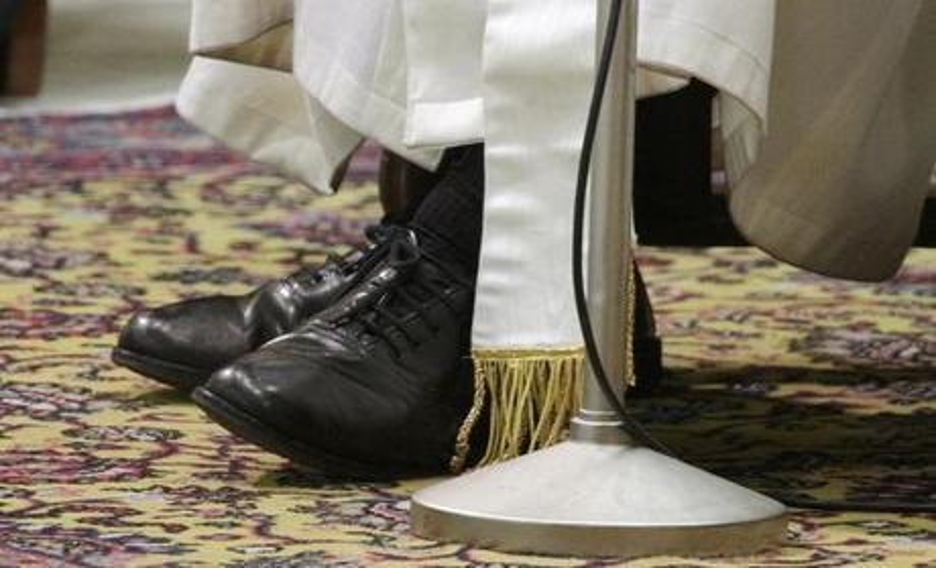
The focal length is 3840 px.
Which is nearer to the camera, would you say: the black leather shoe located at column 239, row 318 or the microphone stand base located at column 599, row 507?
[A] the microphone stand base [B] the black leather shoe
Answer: [A]
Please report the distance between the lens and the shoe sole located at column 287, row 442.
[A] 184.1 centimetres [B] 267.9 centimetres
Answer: [B]
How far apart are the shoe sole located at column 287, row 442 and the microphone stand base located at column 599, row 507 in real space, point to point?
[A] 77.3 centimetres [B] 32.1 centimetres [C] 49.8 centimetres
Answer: [B]
